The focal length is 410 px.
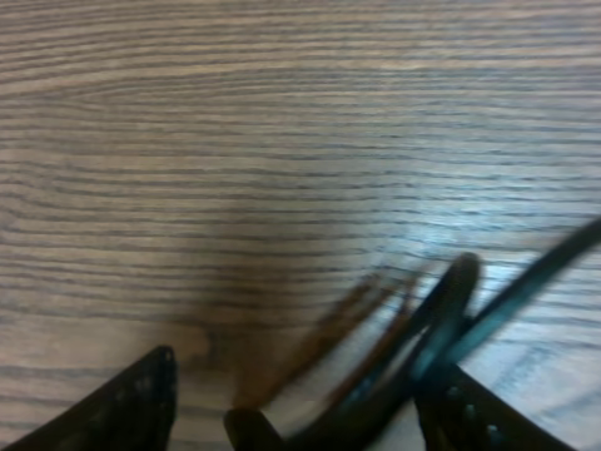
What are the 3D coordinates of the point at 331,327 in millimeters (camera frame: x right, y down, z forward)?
(10, 32, 126)

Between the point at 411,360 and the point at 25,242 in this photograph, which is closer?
the point at 411,360

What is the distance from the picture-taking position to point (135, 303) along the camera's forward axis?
0.441 feet

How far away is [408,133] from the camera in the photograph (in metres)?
0.135

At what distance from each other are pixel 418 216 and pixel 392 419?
0.062 meters

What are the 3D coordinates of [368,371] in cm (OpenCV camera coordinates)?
(2.1, 4.4, 12.3)

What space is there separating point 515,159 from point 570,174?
0.017m

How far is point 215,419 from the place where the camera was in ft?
0.410

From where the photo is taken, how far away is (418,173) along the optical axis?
0.433 feet

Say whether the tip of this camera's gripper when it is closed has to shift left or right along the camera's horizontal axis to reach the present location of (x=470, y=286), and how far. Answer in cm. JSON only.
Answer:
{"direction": "right", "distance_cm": 5.2}

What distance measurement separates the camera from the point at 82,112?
0.150 m

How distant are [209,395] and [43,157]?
105 mm

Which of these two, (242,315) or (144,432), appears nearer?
(144,432)

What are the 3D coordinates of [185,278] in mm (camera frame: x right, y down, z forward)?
(-38, 18, 134)

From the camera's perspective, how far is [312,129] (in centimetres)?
13.9

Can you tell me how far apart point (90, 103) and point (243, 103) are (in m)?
0.058

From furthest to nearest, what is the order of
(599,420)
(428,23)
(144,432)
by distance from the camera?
(428,23)
(599,420)
(144,432)

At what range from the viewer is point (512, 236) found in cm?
12.5

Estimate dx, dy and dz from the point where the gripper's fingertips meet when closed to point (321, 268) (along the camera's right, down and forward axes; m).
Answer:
(0.007, -0.020, 0.035)

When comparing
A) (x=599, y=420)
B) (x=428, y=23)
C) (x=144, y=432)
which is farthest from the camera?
(x=428, y=23)

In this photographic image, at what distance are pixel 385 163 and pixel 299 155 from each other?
0.028 m

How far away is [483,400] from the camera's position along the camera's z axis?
6.9cm

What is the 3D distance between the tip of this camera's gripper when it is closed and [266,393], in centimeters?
3.6

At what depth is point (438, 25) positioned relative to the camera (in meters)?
0.141

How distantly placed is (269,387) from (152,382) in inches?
2.04

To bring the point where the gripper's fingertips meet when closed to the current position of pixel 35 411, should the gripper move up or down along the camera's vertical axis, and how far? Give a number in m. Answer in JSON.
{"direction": "down", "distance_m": 0.027}
